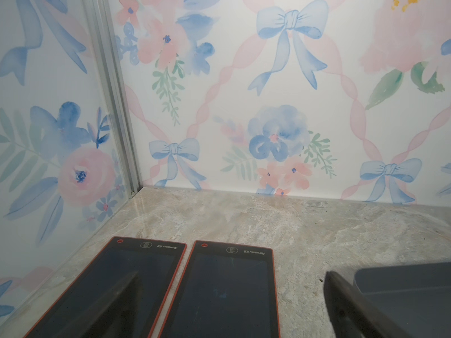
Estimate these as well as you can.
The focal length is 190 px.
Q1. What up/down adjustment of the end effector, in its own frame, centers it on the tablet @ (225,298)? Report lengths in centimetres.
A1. 17.8 down

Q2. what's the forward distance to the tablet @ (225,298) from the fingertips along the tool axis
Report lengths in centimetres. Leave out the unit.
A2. 9.9

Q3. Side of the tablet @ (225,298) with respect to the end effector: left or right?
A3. left

